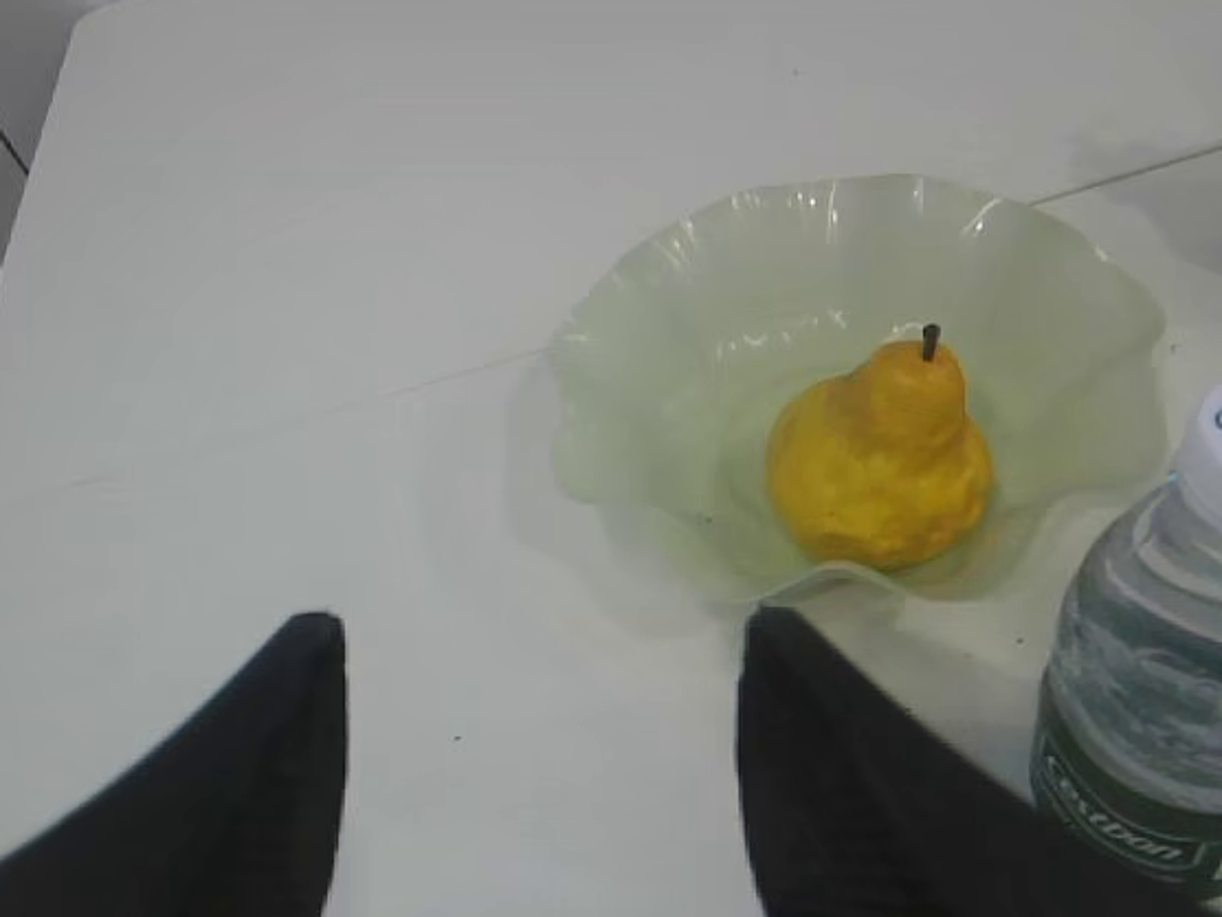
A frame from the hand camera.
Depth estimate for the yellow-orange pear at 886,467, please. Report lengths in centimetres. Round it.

35 cm or so.

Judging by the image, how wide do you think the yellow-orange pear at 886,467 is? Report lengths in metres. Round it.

It's about 0.07 m across.

